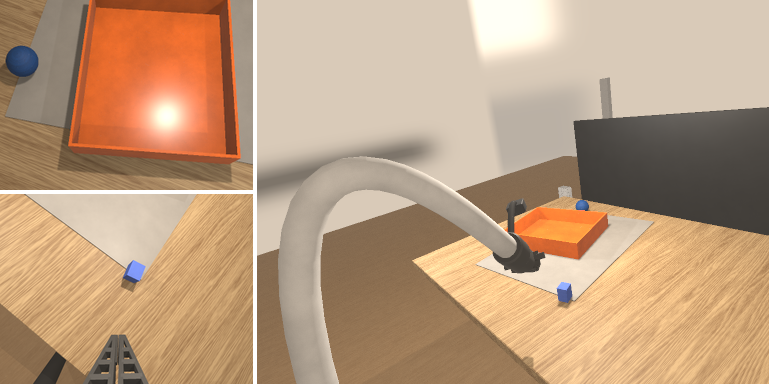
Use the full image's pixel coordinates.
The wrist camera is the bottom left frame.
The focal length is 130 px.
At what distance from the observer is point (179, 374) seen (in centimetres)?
29.3

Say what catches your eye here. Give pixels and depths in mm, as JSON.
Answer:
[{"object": "block", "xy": [134, 271], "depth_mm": 241}]

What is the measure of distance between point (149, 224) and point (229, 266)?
24.2 centimetres

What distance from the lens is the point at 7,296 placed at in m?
0.227

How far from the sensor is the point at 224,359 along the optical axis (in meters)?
0.323

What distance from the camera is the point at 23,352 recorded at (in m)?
0.995

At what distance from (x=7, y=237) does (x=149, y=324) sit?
1.025 ft

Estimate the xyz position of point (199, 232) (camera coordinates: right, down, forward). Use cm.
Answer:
(18.4, -14.0, 33.1)

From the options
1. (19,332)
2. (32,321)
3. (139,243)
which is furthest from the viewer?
(19,332)

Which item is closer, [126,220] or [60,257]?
[60,257]

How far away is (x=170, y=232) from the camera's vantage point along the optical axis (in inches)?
12.11

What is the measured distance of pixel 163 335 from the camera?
0.290m

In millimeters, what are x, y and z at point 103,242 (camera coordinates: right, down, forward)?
(-46, -94, 269)

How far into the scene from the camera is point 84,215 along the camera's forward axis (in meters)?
0.264

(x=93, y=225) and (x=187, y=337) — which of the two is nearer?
(x=93, y=225)

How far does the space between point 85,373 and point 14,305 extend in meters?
0.176

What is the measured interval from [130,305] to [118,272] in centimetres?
7.4

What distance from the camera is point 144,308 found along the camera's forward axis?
28.3 cm
